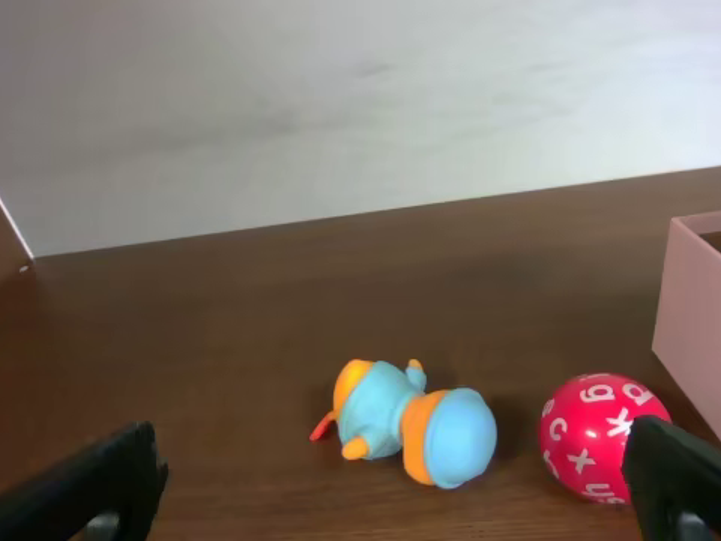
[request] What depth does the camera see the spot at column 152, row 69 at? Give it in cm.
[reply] 57.2 cm
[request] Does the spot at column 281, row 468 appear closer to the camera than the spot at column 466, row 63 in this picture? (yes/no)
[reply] yes
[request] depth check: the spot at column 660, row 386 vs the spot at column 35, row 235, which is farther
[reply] the spot at column 35, row 235
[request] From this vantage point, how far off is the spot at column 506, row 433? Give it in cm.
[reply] 29.1 cm
